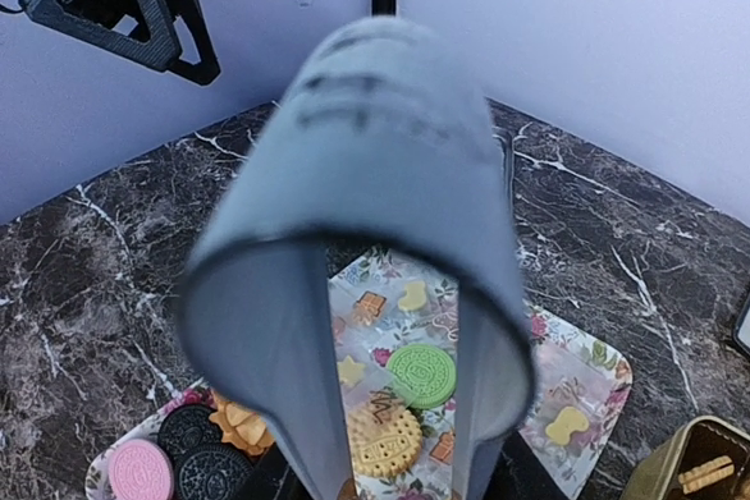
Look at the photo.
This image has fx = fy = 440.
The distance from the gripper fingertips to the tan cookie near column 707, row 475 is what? 19.0cm
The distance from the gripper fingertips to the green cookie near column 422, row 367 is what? 17.3cm
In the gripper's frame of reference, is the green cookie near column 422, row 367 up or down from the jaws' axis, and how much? down by 11.4cm
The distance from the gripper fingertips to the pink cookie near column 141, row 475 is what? 19.1cm
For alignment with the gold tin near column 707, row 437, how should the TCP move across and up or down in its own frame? right by 17.0cm, down by 10.3cm
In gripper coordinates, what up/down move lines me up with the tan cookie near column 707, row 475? down by 10.3cm
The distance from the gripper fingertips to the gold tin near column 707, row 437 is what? 20.3cm
